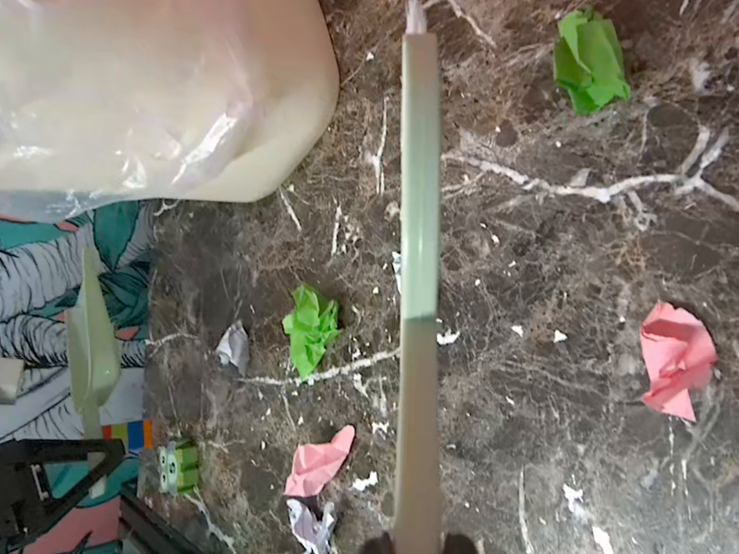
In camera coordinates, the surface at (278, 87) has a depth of 438 millimeters.
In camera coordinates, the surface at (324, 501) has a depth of 487 millimeters.
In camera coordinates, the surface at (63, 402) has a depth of 811 millimeters.
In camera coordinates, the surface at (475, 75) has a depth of 371 millimeters.
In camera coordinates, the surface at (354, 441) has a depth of 460 millimeters.
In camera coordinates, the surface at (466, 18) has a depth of 377 millimeters.
